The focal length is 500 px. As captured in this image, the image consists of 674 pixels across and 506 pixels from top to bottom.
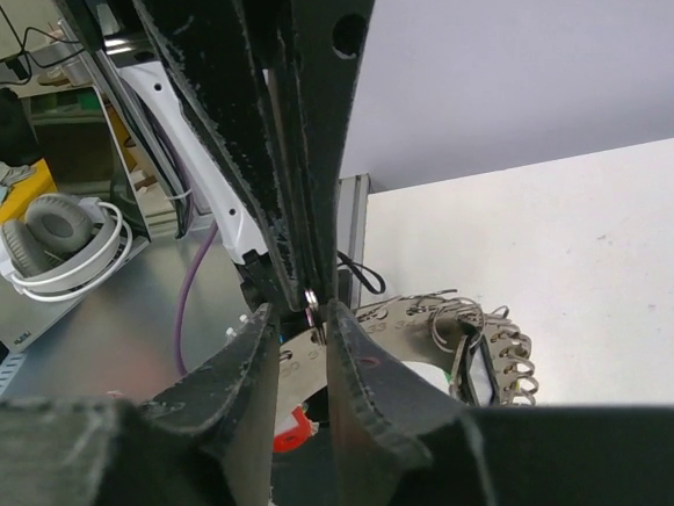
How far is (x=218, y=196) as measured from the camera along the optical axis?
0.42 metres

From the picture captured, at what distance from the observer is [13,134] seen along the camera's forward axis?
2.56 meters

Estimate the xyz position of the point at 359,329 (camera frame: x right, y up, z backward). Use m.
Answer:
(0.005, -0.018, -0.117)

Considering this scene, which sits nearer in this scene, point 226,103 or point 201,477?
point 201,477

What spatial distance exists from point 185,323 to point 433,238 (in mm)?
320

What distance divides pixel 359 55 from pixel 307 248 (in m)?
0.05

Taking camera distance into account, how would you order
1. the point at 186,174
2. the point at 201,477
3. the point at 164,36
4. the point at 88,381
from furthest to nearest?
the point at 186,174, the point at 88,381, the point at 164,36, the point at 201,477

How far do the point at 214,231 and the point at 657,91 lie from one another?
0.61 meters

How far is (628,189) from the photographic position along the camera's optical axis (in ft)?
1.88

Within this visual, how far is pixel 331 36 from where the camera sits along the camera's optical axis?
0.335ft

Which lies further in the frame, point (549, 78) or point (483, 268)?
point (549, 78)

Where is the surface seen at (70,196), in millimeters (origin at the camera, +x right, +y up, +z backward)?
(-424, 89, -768)

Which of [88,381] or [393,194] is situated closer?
[88,381]

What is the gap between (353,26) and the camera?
0.10 metres

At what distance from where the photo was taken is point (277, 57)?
0.10 meters

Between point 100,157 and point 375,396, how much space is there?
2.703ft

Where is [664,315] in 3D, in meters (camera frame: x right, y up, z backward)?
(0.279, -0.053, -0.442)

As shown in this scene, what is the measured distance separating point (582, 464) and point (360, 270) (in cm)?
53.5

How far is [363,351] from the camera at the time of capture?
0.10 metres

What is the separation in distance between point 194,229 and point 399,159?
334 millimetres

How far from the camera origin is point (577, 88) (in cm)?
66.7

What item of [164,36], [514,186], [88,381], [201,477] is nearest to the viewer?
[201,477]

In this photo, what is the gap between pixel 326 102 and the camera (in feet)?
0.36
